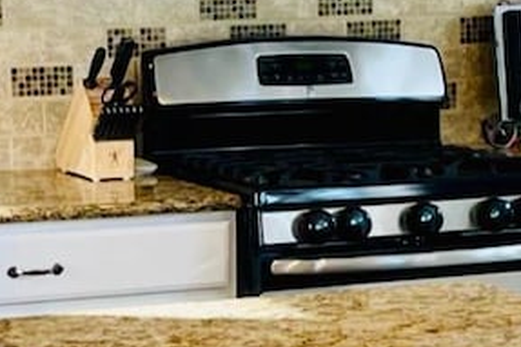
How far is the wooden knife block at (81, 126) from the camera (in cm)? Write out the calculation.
Edge pixels: (96, 87), (96, 185)
Actual size: about 21.7 cm
Size in pixels = 185 - 87 = 98 px
Focal length: about 1820 px
Depth = focal length * actual size / size in pixels = 1820 * 21.7 / 98 = 403.0 cm
